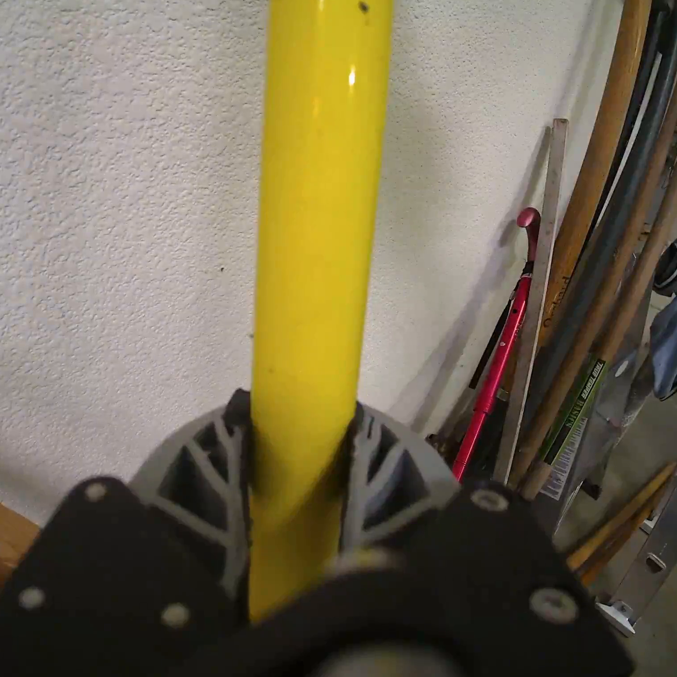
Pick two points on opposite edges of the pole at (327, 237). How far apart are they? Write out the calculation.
Physical size ≈ 2.8 cm
Edges: (258, 233), (372, 240)
Size in pixels = √((372 - 258)² + (240 - 233)²) = 114 px
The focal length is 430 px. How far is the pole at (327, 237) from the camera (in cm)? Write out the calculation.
Depth = focal length · physical size / size in pixels = 430 · 2.8 / 114 = 10.6 cm
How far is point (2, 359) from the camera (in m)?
0.242
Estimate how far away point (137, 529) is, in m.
0.069
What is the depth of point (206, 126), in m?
0.256
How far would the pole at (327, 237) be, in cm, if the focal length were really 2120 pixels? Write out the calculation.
Depth = focal length · physical size / size in pixels = 2120 · 2.8 / 114 = 52.1 cm
